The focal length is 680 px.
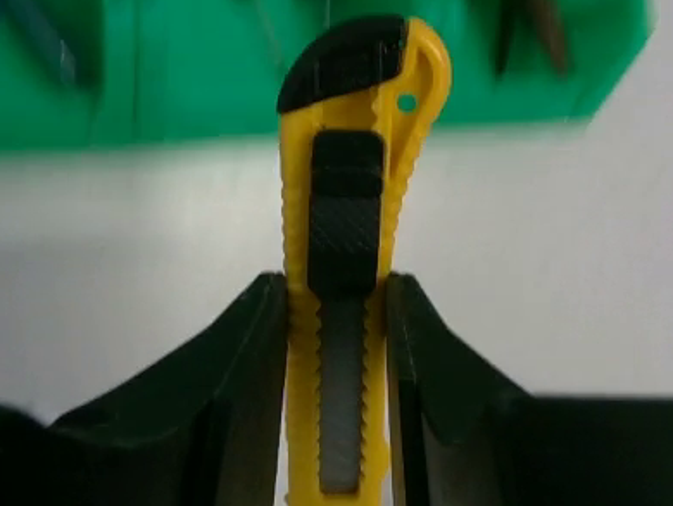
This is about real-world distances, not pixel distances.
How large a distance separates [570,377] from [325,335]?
1.012 ft

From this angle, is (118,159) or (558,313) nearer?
(118,159)

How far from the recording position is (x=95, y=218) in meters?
0.299

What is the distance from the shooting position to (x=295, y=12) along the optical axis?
1.062 feet

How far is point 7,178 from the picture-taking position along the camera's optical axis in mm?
284

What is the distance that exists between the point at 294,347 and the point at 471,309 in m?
0.250

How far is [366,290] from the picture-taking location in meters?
0.133

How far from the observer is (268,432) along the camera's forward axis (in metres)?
0.116

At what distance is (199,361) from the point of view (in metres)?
0.095

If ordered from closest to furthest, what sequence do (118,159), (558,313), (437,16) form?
1. (437,16)
2. (118,159)
3. (558,313)

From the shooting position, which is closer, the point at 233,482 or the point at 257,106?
the point at 233,482

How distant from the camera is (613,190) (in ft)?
1.346

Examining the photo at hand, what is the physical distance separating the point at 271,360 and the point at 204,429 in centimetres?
4.7

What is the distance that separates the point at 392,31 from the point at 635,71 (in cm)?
35.2

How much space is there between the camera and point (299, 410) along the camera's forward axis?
14.4 centimetres

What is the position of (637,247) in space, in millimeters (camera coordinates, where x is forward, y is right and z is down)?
(420, 191, -3)

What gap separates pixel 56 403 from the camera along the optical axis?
11.72 inches

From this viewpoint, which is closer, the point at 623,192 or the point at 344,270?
the point at 344,270

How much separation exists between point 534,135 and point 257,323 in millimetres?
312

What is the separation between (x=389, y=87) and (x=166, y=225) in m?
0.206

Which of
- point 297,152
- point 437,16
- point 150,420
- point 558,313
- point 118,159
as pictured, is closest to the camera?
point 150,420

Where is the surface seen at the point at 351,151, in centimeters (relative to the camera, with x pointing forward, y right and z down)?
(12.6, 0.3, -1.9)

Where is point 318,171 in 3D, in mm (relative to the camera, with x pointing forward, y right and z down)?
(128, -3, -15)
